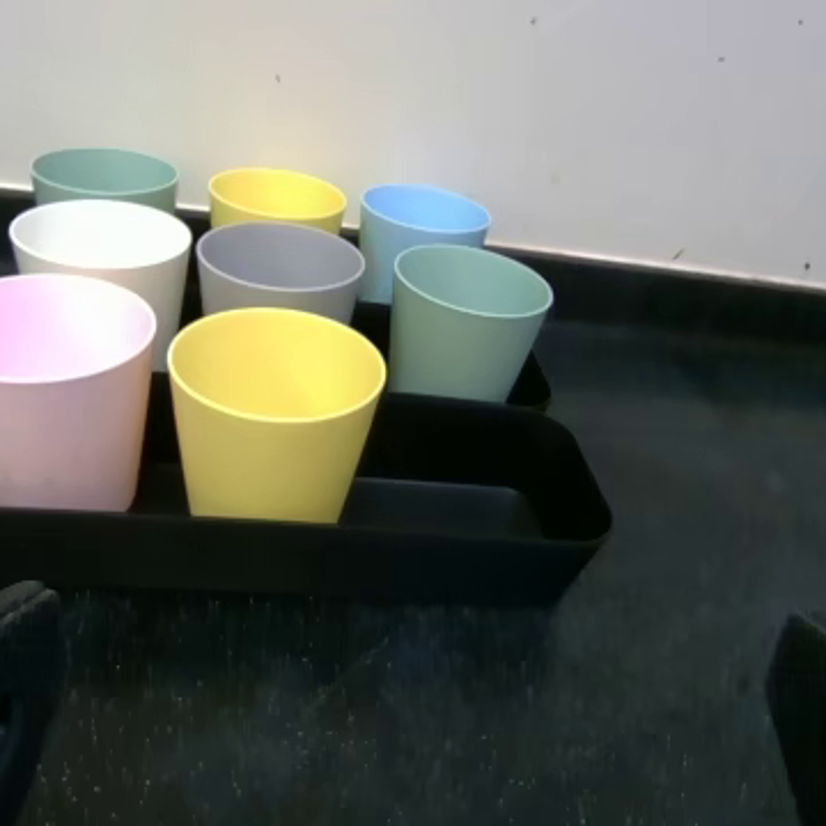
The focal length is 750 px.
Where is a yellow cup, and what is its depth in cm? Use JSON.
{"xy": [274, 368], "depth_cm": 29.1}
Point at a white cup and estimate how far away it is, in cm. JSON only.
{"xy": [115, 242], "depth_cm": 35.0}
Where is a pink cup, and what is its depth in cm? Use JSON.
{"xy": [35, 340], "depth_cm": 28.0}
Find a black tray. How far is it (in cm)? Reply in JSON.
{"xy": [494, 515], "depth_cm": 33.8}
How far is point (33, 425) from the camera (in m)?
0.24
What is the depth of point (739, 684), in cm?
28.3
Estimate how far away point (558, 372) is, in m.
0.47
